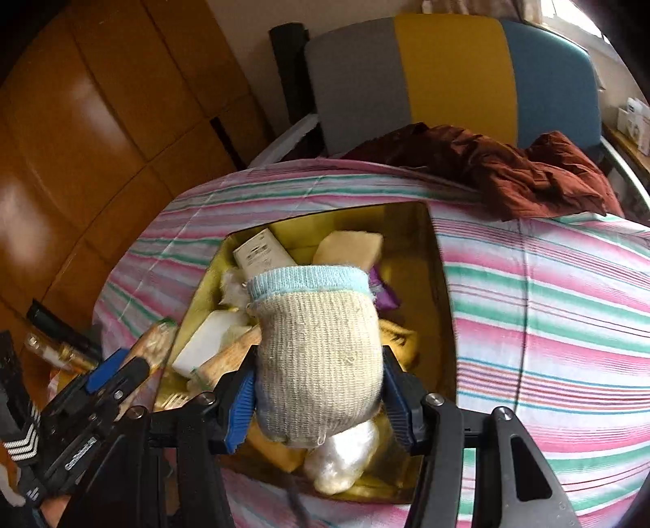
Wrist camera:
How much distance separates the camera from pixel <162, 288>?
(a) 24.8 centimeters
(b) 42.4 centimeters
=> b
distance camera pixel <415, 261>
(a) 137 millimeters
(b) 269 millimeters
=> b
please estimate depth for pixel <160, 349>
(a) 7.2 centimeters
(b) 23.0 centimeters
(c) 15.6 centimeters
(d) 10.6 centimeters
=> c
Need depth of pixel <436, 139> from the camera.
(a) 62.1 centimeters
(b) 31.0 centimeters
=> b
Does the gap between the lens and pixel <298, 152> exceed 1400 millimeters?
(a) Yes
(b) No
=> b
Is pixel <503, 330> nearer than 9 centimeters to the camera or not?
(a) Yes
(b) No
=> b
